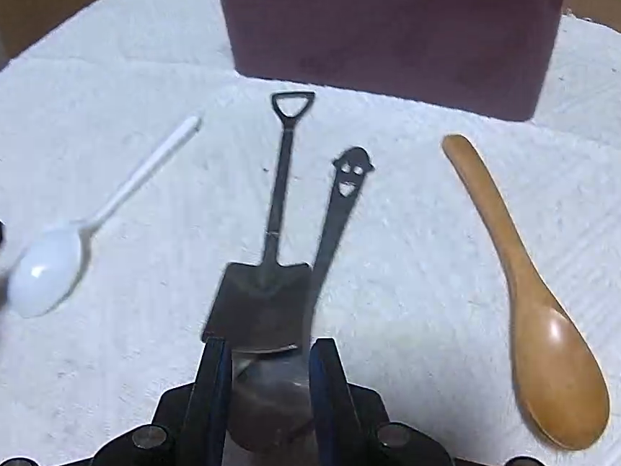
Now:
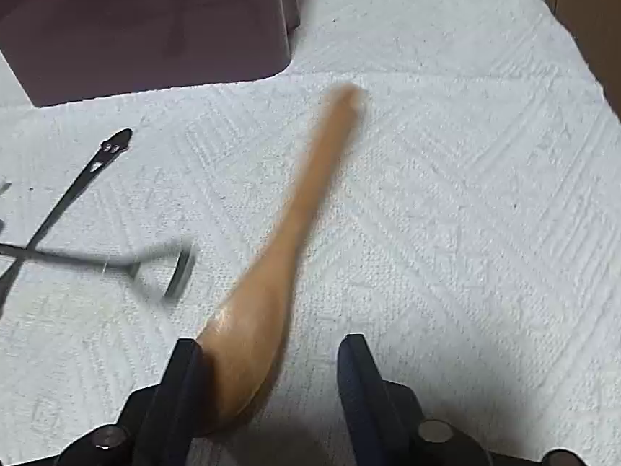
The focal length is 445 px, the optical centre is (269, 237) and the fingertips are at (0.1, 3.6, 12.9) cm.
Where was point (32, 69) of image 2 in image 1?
[254, 31]
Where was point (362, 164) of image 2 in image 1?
[619, 234]
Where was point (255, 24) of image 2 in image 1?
[523, 69]
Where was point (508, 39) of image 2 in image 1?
out of view
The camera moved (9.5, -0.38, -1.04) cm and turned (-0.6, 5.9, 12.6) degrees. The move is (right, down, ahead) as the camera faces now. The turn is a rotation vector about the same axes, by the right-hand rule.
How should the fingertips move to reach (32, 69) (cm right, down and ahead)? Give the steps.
Same point in image 1: (254, 31)
Lens distortion: too large to triangulate
Depth by eye ≈ 23.5 cm
Right of the camera ≈ -14.8 cm
Down from the camera ≈ -10.5 cm
Offset = (right, down, depth) - fingertips = (-14.8, -10.5, 23.5) - (0.1, 3.6, 12.9) = (-14.9, -14.1, 10.6) cm
Would the fingertips close on that exact spot? no
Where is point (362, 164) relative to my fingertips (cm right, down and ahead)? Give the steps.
Same point in image 1: (619, 234)
Lens distortion: too large to triangulate
Depth by eye ≈ 17.2 cm
Right of the camera = (x - centre x) * depth / focal length = (362 - 269) * 17.2 / 445 = 3.6 cm
Down from the camera = (y - centre y) * depth / focal length = (164 - 237) * 17.2 / 445 = -2.8 cm
Offset = (right, down, depth) - fingertips = (3.6, -2.8, 17.2) - (0.1, 3.6, 12.9) = (3.5, -6.4, 4.3) cm
Would the fingertips close on that exact spot? no
